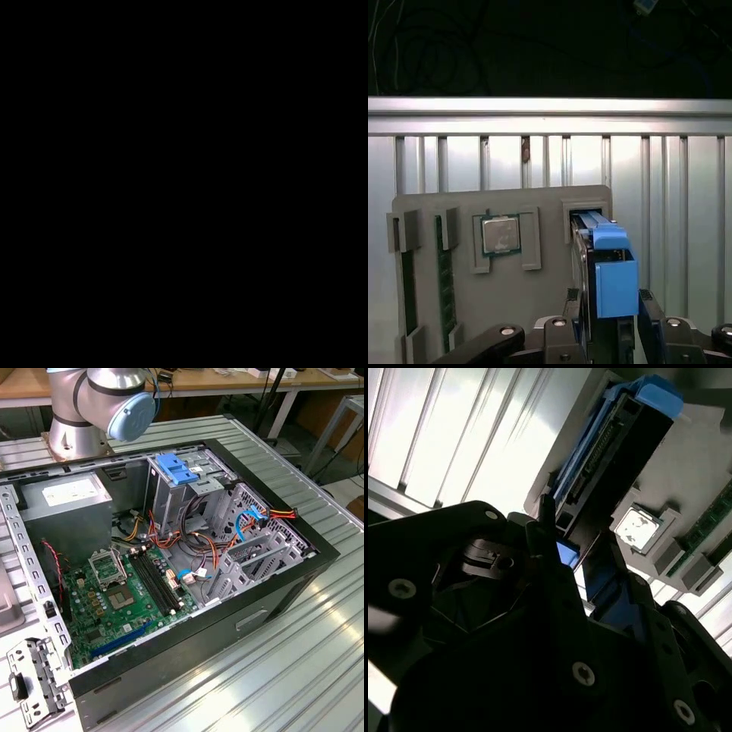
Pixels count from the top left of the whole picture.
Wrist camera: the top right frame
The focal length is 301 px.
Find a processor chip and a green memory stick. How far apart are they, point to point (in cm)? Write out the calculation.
Processor chip: pixel (500, 235), depth ≈ 27.4 cm
Green memory stick: pixel (445, 282), depth ≈ 26.5 cm
Gap across the image ≈ 6.2 cm
Depth gap = 27.4 − 26.5 = 0.9 cm
Total distance = √(gap across the image² + depth gap²) = √(6.2² + 0.9²) = 6.3 cm
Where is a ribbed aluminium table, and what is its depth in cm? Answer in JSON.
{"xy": [729, 227], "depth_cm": 30.9}
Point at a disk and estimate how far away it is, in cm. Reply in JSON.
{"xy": [607, 261], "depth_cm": 13.8}
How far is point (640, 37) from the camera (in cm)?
109.5
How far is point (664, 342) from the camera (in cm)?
9.9
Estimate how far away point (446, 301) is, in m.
0.265
